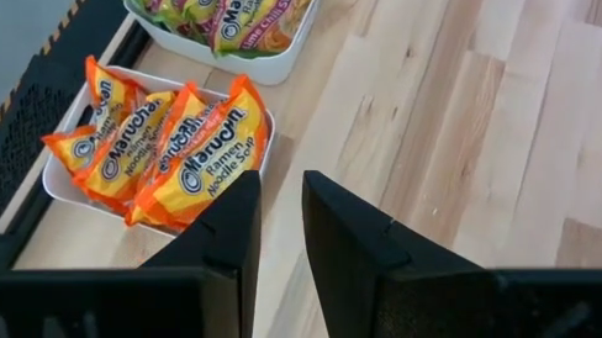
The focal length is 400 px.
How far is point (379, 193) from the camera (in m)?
0.412
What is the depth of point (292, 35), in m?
0.409
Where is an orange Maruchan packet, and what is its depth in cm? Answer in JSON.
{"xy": [223, 152], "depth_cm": 33.2}
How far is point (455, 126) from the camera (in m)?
0.427
